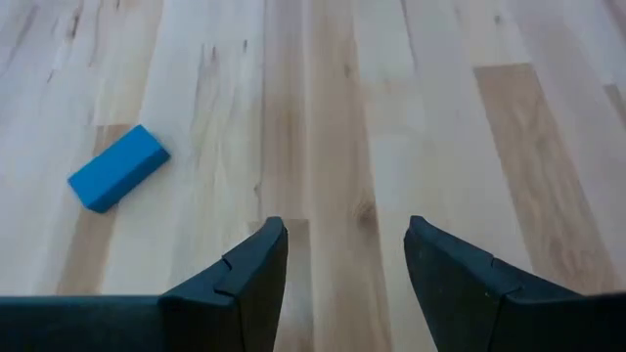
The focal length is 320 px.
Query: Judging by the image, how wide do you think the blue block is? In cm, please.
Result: 3.3
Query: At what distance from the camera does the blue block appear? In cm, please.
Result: 21.1
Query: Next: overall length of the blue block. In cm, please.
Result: 6.1
